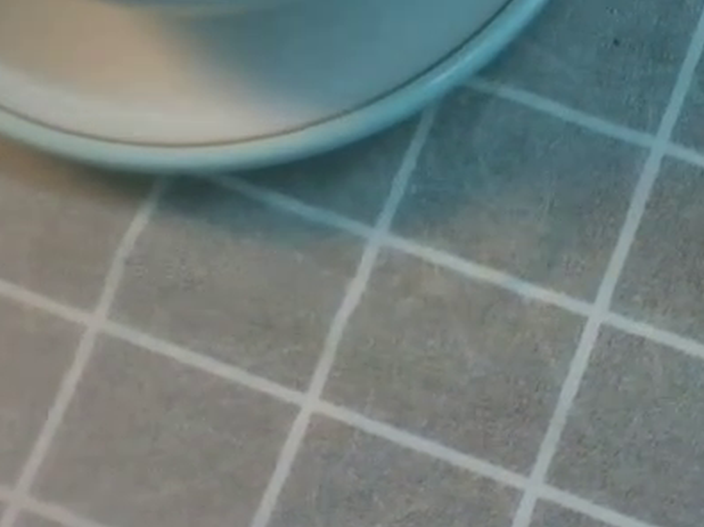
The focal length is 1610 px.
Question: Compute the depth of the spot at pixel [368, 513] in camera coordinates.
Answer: 12.7 inches

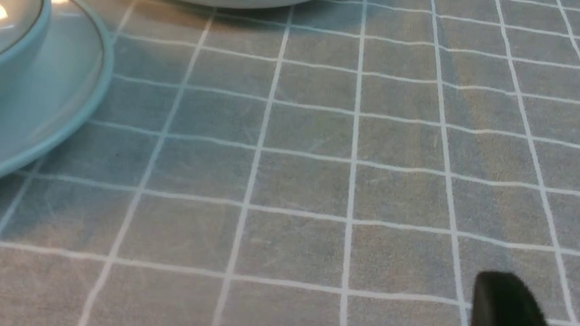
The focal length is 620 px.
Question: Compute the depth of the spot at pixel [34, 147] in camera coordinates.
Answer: 10.9 inches

